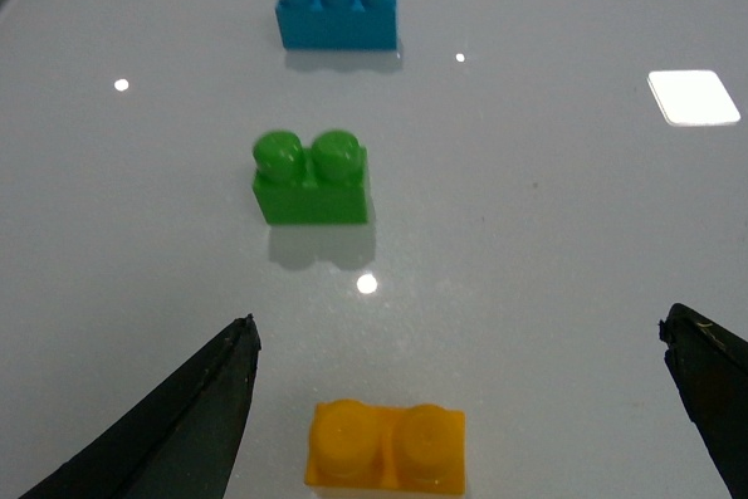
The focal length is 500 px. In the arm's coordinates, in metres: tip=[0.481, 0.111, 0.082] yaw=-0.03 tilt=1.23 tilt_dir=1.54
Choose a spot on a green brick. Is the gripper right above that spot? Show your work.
Green brick: at (311, 180)
Where the gripper would land: (418, 450)
Error right in the picture ≈ -0.058 m
Error up in the picture ≈ 0.145 m
Picture right, in the arm's axes = (cos(yaw), sin(yaw)) = (cos(-0.03), sin(-0.03)) = (1.000, -0.030)
Picture up, in the arm's axes = (-sin(yaw), cos(yaw)) = (0.030, 1.000)
Move = error right × picture right + error up × picture up = -0.058 × (1.000, -0.030) + 0.145 × (0.030, 1.000) = (-0.054, 0.147) m
Goal = tip + move = (0.481, 0.111) + (-0.054, 0.147) = (0.427, 0.258) m
Distance to move = √((-0.054)² + 0.147²) = 0.157 m
Lined up (within 0.02 m)? 0.157 ≥ 0.02, so no
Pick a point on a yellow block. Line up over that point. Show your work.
Yellow block: at (387, 446)
Where the gripper would land: (418, 450)
Error right in the picture ≈ -0.011 m
Error up in the picture ≈ 0.004 m
Picture right, in the arm's axes = (cos(yaw), sin(yaw)) = (cos(-0.03), sin(-0.03)) = (1.000, -0.030)
Picture up, in the arm's axes = (-sin(yaw), cos(yaw)) = (0.030, 1.000)
Move = error right × picture right + error up × picture up = -0.011 × (1.000, -0.030) + 0.004 × (0.030, 1.000) = (-0.011, 0.004) m
Goal = tip + move = (0.481, 0.111) + (-0.011, 0.004) = (0.470, 0.115) m
Distance to move = √((-0.011)² + 0.004²) = 0.012 m
Lined up before moving (within 0.02 m)? 0.012 < 0.02, so yes
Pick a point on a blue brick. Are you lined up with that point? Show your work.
Blue brick: at (336, 9)
Where the gripper would land: (418, 450)
Error right in the picture ≈ -0.060 m
Error up in the picture ≈ 0.322 m
Picture right, in the arm's axes = (cos(yaw), sin(yaw)) = (cos(-0.03), sin(-0.03)) = (1.000, -0.030)
Picture up, in the arm's axes = (-sin(yaw), cos(yaw)) = (0.030, 1.000)
Move = error right × picture right + error up × picture up = -0.060 × (1.000, -0.030) + 0.322 × (0.030, 1.000) = (-0.050, 0.324) m
Goal = tip + move = (0.481, 0.111) + (-0.050, 0.324) = (0.431, 0.435) m
Distance to move = √((-0.050)² + 0.324²) = 0.328 m
Lined up (within 0.02 m)? 0.328 ≥ 0.02, so no
